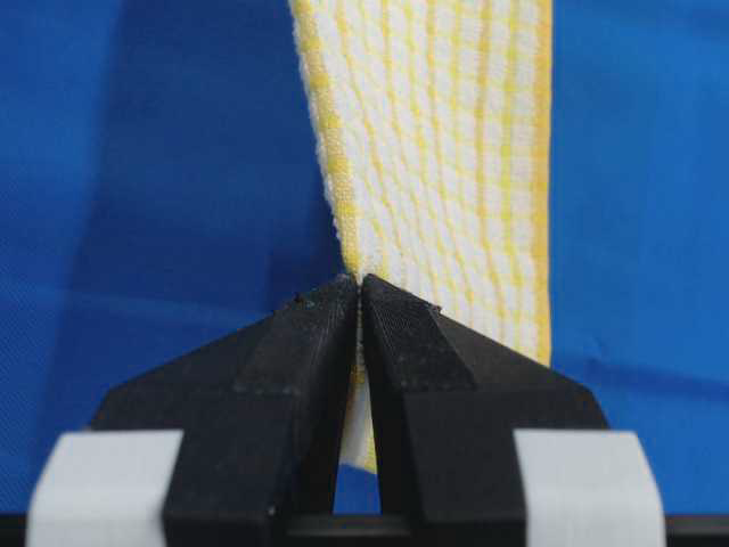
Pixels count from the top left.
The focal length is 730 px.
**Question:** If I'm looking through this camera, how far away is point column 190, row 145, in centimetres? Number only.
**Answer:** 28.1

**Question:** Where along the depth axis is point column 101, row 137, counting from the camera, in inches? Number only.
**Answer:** 11.0

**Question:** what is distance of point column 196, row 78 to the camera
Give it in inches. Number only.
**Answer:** 11.3

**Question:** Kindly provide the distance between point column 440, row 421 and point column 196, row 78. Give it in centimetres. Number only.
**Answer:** 23.2

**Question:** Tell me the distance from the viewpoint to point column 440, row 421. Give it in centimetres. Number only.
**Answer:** 8.9

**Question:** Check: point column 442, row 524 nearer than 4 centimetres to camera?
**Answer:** Nope

